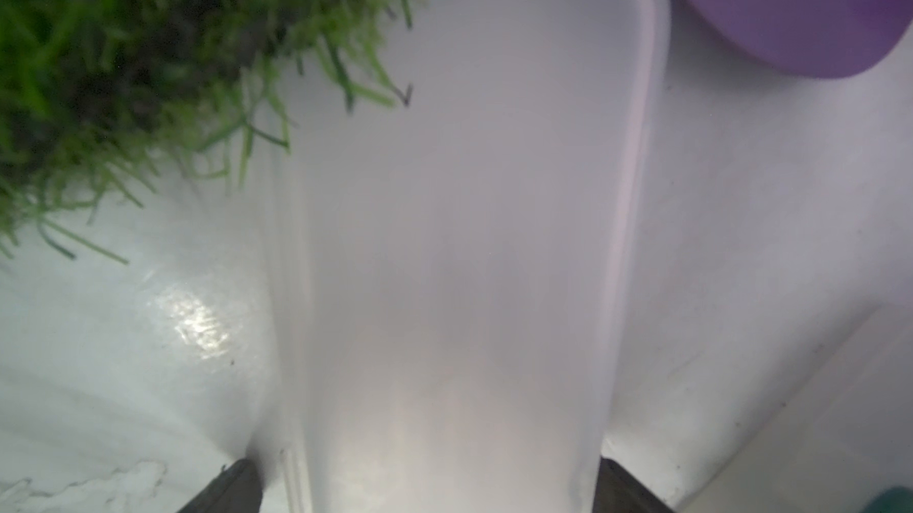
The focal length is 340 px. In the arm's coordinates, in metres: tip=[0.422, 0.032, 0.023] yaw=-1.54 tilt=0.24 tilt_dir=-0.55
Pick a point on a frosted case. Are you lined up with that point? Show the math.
Frosted case: pixel (450, 300)
Where the gripper would land: (427, 463)
Offset right in the picture ~ 0.005 m
Offset up in the picture ~ 0.047 m
Picture right, in the arm's axes = (cos(yaw), sin(yaw)) = (cos(-1.54), sin(-1.54)) = (0.031, -1.000)
Picture up, in the arm's axes = (-sin(yaw), cos(yaw)) = (1.000, 0.031)
Move = offset right * picture right + offset up * picture up = 0.005 * (0.031, -1.000) + 0.047 * (1.000, 0.031) = (0.047, -0.004) m
Goal = tip + move = (0.422, 0.032) + (0.047, -0.004) = (0.469, 0.028) m
Length of the move = sqrt(0.047**2 + (-0.004)**2) = 0.047 m
Lined up (within 0.02 m)? 0.047 >= 0.02, so no
